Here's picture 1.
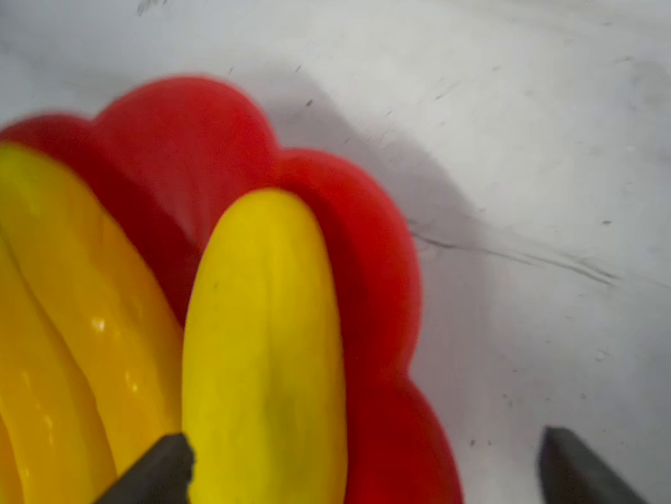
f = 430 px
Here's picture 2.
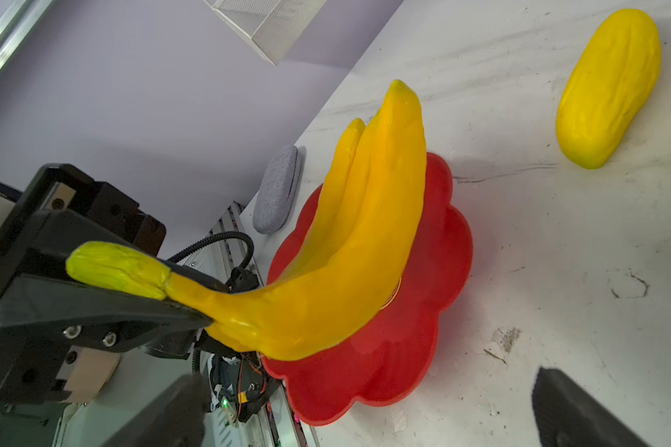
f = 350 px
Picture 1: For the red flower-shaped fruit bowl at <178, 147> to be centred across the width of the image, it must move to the right.
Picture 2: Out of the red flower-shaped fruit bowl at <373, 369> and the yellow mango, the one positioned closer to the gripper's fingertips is the red flower-shaped fruit bowl.
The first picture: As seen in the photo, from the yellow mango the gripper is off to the right.
